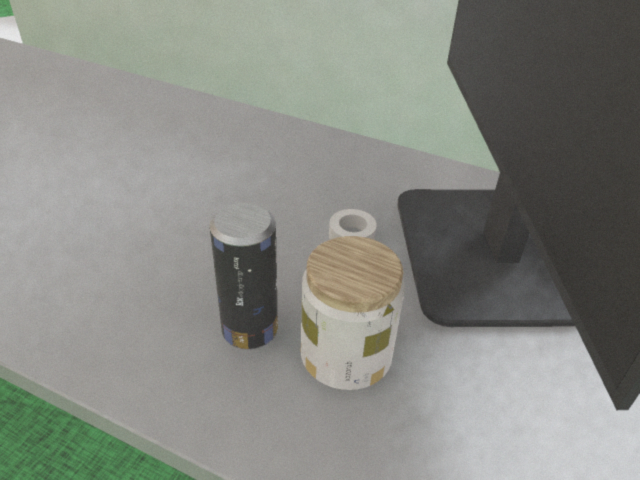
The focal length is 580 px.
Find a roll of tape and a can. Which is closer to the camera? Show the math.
Roll of tape: pixel (354, 222), depth ≈ 66.6 cm
Can: pixel (246, 274), depth ≈ 46.4 cm
Compare the depths: 46.4 < 66.6
Closer to the camera: can
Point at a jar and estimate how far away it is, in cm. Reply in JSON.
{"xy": [350, 311], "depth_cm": 43.5}
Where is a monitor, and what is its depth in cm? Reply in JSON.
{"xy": [557, 174], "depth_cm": 45.5}
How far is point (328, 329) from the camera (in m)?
0.451
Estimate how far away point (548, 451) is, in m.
0.463
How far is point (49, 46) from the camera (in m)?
1.458
